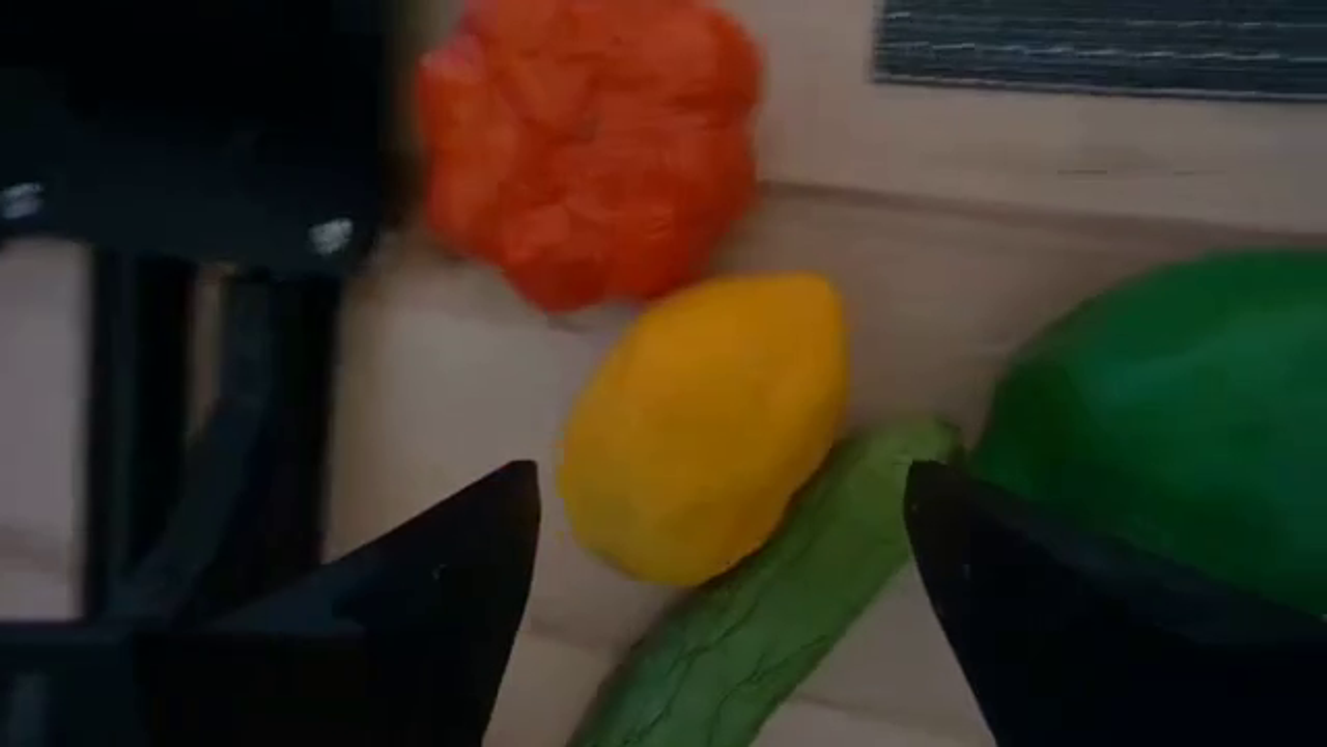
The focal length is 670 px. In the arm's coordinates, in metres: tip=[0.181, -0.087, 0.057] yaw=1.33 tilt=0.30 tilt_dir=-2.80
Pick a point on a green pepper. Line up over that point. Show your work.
Green pepper: at (1162, 395)
Spot straight below the gripper: (742, 456)
Offset right in the image ≈ 0.072 m
Offset up in the image ≈ 0.016 m
Image right, in the arm's axes = (cos(yaw), sin(yaw)) = (cos(1.33), sin(1.33)) = (0.238, 0.971)
Image up, in the arm's axes = (-sin(yaw), cos(yaw)) = (-0.971, 0.238)
Move = offset right × image right + offset up × image up = 0.072 × (0.238, 0.971) + 0.016 × (-0.971, 0.238) = (0.002, 0.074) m
Target = tip + move = (0.181, -0.087) + (0.002, 0.074) = (0.183, -0.013) m
Length of the move = √(0.002² + 0.074²) = 0.074 m
Already lined up (within 0.02 m)? 0.074 ≥ 0.02, so no
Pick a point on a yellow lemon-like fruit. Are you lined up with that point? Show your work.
Yellow lemon-like fruit: at (701, 424)
Spot straight below the gripper: (742, 456)
Offset right in the image ≈ -0.008 m
Offset up in the image ≈ 0.006 m
Image right, in the arm's axes = (cos(yaw), sin(yaw)) = (cos(1.33), sin(1.33)) = (0.238, 0.971)
Image up, in the arm's axes = (-sin(yaw), cos(yaw)) = (-0.971, 0.238)
Move = offset right × image right + offset up × image up = -0.008 × (0.238, 0.971) + 0.006 × (-0.971, 0.238) = (-0.008, -0.006) m
Target = tip + move = (0.181, -0.087) + (-0.008, -0.006) = (0.173, -0.093) m
Length of the move = √((-0.008)² + (-0.006)²) = 0.010 m
Lined up (within 0.02 m)? 0.010 < 0.02, so yes
